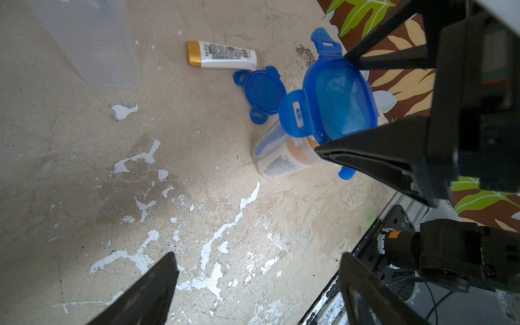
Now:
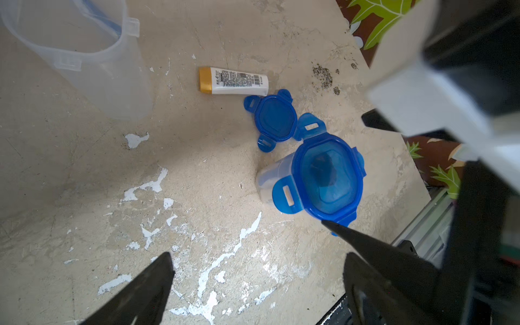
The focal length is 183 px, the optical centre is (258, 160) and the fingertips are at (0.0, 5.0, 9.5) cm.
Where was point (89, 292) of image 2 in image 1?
[79, 272]
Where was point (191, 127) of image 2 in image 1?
[182, 99]
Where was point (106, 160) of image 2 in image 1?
[92, 131]
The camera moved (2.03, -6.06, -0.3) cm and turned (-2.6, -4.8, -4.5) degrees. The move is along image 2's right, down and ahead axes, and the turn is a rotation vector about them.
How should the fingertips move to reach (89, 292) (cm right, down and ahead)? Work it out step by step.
In image 1: (79, 272)
Lens distortion: small
With the camera's turn undone = (79, 272) rotated by (2.6, 4.8, 4.5) degrees = (103, 241)
Disparity in y = 241 − 292 = -51 px
Pixels from centre = 241 − 160 = 81 px
Depth = (focal length × move down − pixels from centre × move ahead) ÷ disparity = (183 × (-6.06) − 81 × (-0.3)) ÷ (-51) = (-1108.98 − (-24.3)) ÷ (-51) = -1084.68 ÷ (-51) = 21.3 cm
Right of the camera ≈ -19.7 cm
Down from the camera ≈ 14.4 cm
Offset = (right, down, depth) − fingertips = (-19.7, 14.4, 21.3) − (0.0, 5.0, 9.5) = (-19.7, 9.4, 11.8) cm
Would closing now pinch that exact spot? no
